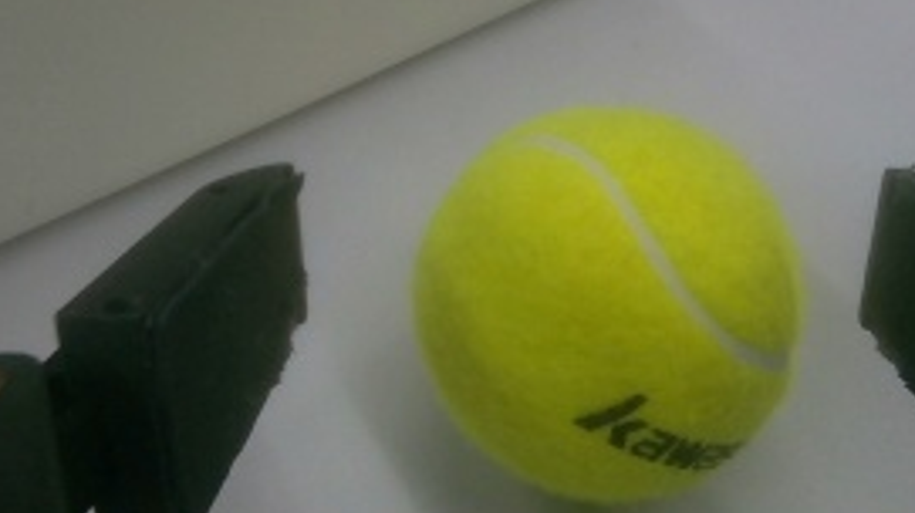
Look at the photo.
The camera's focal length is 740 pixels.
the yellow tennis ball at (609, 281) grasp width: 0.059 m
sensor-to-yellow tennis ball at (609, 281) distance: 0.100 m
